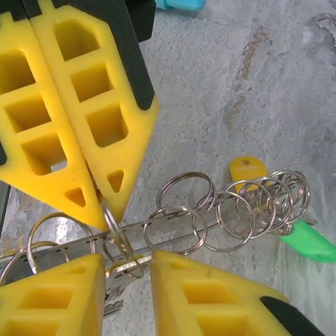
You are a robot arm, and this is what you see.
**Question:** Side offset from my fingertips to the green tag at (x=310, y=243) in cm? No need to be exact.
**Answer:** right by 10 centimeters

**Question:** I need the approach-axis distance from the fingertips to the green tag at (x=310, y=243). Measure in cm. No need to be exact.
**Answer:** 5 centimeters

